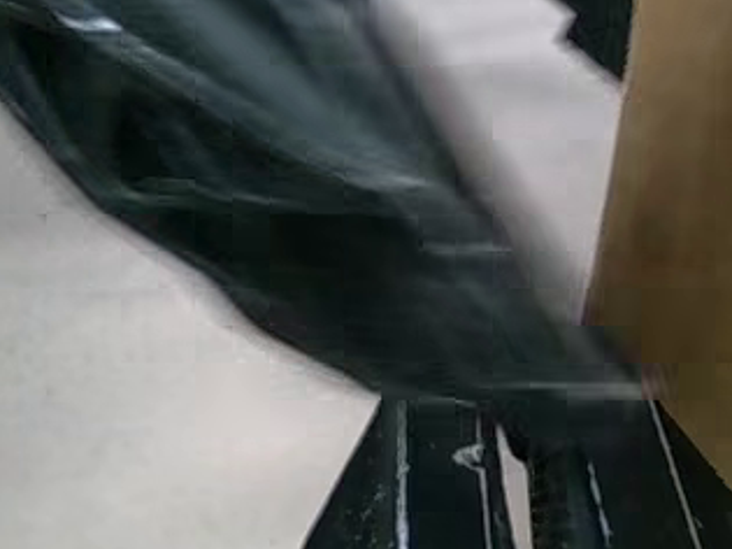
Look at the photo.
Query: Work out how far the surface at (728, 533) is from the camera's viewpoint. In cm, please. Digits only.
Result: 6.6
Query: Could you tell me how far apart the surface at (203, 70) and the surface at (728, 533) really are? In cm, please. Digits only.
Result: 5.0
Query: How far does the camera sit from the surface at (591, 529)? In cm, please. Digits only.
Result: 6.6
Query: How far does the surface at (203, 70) lie from the point of view of this shot? In cm, please. Digits only.
Result: 6.3
Query: The surface at (61, 17) is how far from the camera? In cm, please. Digits only.
Result: 6.6
